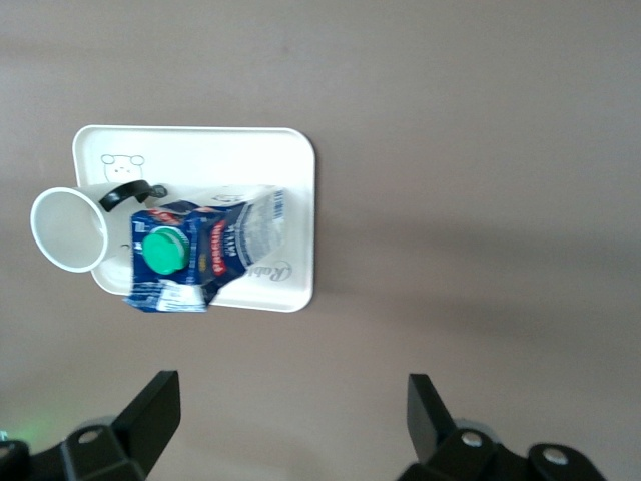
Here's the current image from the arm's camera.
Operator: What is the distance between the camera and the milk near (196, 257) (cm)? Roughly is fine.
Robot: Close to 28 centimetres.
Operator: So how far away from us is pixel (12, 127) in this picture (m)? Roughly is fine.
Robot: Roughly 0.50 metres.
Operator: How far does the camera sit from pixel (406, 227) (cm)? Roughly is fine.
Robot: Somewhere near 44 centimetres.
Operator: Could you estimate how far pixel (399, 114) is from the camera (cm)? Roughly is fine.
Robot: That's 41 centimetres.
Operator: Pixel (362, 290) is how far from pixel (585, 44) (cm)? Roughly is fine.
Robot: About 33 centimetres, straight-line.
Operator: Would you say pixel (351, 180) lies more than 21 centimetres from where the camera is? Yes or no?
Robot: Yes.
